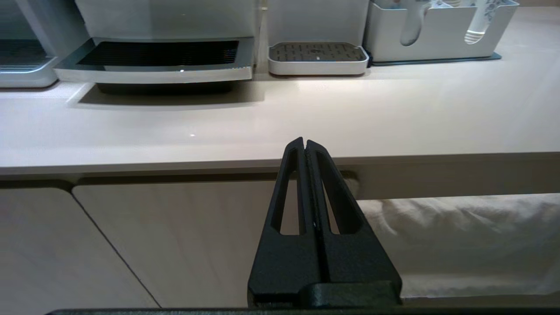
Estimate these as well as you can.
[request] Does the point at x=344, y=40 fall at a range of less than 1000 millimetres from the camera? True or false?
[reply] true
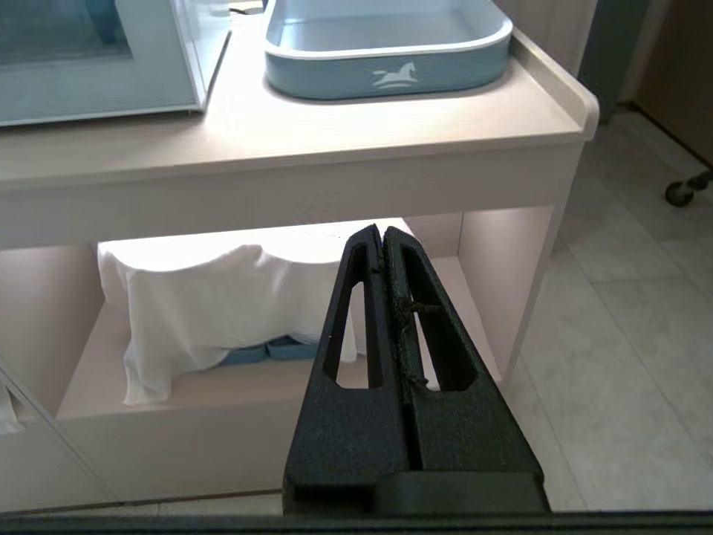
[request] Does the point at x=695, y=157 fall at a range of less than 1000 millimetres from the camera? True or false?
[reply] false
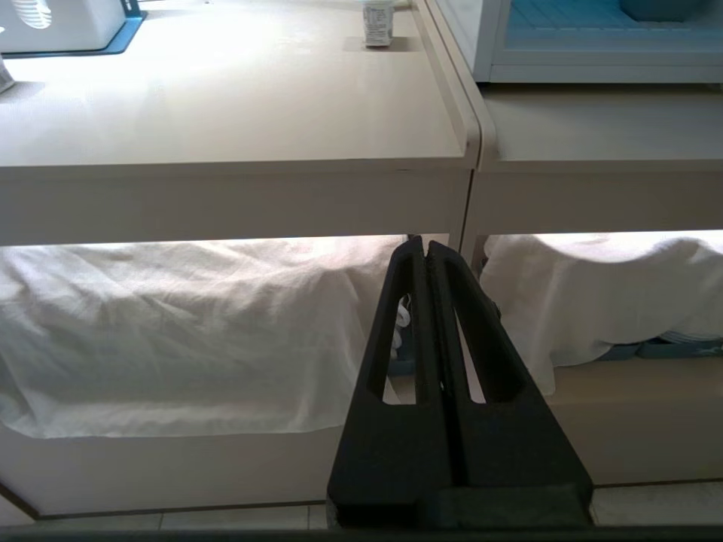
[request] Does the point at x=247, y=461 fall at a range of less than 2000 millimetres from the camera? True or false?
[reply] true
